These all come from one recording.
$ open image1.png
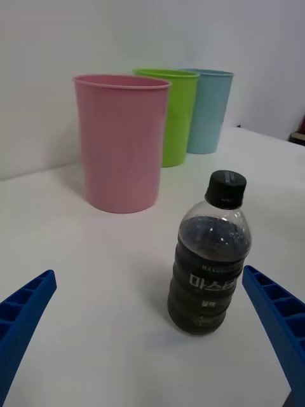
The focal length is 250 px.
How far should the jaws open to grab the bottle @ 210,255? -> 2.5 in
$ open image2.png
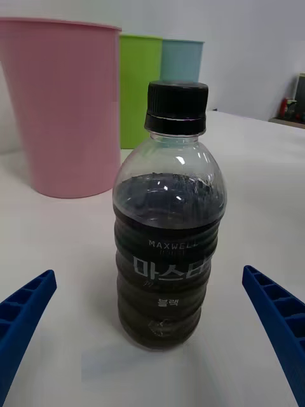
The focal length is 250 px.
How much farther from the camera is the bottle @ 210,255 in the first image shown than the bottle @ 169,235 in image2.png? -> 3.4 in
